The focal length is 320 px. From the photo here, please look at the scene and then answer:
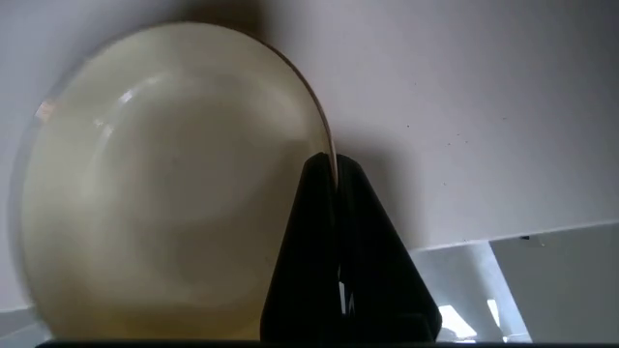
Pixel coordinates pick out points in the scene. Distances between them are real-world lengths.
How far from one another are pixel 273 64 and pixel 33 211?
14.2 centimetres

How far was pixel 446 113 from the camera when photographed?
0.580ft

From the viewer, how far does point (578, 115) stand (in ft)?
0.537

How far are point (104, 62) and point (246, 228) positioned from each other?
11.1cm

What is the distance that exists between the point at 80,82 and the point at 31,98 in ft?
0.320

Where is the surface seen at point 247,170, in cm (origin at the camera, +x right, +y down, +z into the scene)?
(-3.3, -0.1, 16.7)

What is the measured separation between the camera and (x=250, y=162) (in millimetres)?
166

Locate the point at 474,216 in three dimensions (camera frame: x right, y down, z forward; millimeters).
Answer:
(91, 23, 172)

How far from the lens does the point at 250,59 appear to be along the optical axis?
15.1cm

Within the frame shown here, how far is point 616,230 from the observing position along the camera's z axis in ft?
0.516

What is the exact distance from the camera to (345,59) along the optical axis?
18.9cm

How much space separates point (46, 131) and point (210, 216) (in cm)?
9.4

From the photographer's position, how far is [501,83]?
0.172m

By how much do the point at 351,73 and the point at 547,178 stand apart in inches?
4.77

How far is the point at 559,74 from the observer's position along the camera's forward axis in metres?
0.166

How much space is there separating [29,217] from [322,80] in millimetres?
171

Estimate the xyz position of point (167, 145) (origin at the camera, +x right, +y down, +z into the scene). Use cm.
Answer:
(-7.8, -1.5, 17.3)

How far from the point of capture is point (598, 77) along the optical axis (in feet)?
0.535
